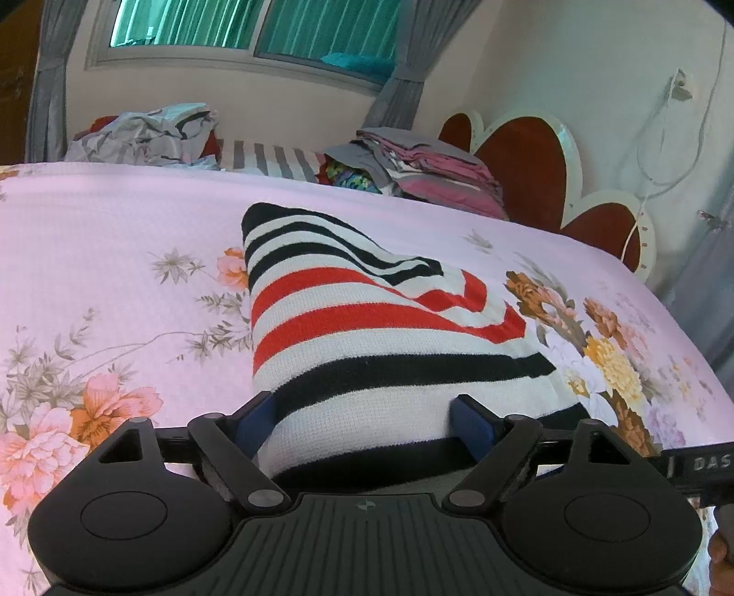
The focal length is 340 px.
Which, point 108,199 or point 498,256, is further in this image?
point 498,256

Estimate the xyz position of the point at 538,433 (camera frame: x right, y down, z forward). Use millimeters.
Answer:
(49, 33, 88)

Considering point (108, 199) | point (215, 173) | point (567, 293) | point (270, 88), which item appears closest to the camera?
point (108, 199)

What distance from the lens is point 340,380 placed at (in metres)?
0.134

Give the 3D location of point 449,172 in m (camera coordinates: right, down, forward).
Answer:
(0.250, -0.473, 1.004)

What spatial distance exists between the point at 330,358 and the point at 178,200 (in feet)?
0.988

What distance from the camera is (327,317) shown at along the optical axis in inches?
6.24

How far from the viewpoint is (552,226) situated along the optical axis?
1150mm

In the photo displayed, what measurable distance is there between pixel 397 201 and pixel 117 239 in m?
0.394

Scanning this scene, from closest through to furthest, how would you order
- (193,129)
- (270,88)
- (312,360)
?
(312,360), (193,129), (270,88)

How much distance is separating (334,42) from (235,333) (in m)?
1.970

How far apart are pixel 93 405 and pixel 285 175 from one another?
51.05 inches

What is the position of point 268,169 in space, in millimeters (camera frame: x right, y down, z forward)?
(-418, -610, 1253)

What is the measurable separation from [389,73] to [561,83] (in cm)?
95.4

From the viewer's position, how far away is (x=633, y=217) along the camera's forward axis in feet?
2.810

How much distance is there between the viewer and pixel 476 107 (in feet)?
5.298

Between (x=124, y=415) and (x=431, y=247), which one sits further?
(x=431, y=247)

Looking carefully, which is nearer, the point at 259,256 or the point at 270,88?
the point at 259,256

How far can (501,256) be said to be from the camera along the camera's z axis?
0.489m

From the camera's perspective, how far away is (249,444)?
105 millimetres

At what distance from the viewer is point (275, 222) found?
0.784 ft

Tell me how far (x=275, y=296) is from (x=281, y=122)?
1.704 meters

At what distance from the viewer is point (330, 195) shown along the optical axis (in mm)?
448
